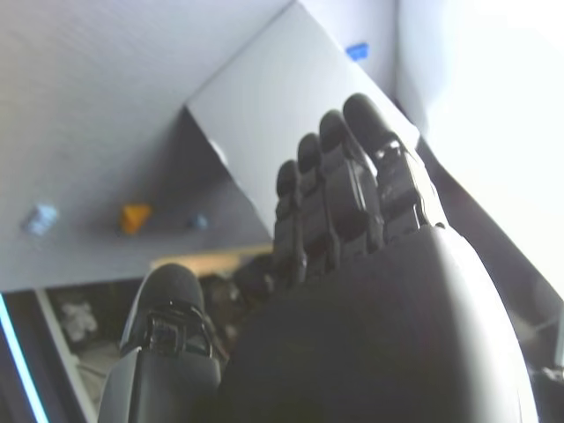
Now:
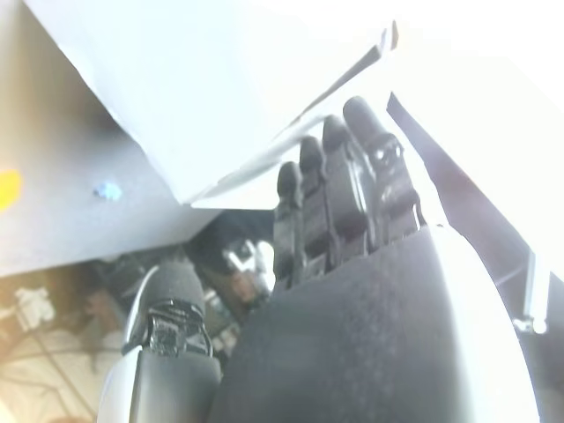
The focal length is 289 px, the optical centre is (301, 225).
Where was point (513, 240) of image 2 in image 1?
[544, 291]
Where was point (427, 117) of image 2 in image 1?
[461, 176]
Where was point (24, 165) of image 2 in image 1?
[154, 201]
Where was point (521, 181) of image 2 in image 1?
[546, 237]
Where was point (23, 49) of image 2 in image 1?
[177, 133]
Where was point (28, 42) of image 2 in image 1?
[181, 129]
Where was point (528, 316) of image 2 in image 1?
[557, 366]
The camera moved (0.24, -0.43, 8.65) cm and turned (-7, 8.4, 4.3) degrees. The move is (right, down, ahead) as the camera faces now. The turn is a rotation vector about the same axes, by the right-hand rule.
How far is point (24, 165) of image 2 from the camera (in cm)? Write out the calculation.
In image 1: (154, 201)
Lens distortion: too large to triangulate
Estimated depth: about 26.4 cm
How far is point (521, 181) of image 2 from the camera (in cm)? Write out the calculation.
In image 1: (546, 237)
Lens distortion: small
Without the rotation = (546, 237) rotated by (7, -8.4, -4.3) degrees = (481, 187)
Parallax in x = 481 - 521 = -40 px
Pixels from centre = 481 - 301 = 180 px
Depth = (focal length * move right - pixels from centre * move ahead) / parallax = (289 * 0.24 - 180 * 8.65) / (-40) = (69.36 - 1557) / (-40) = -1487.64 / (-40) = 37.2 cm
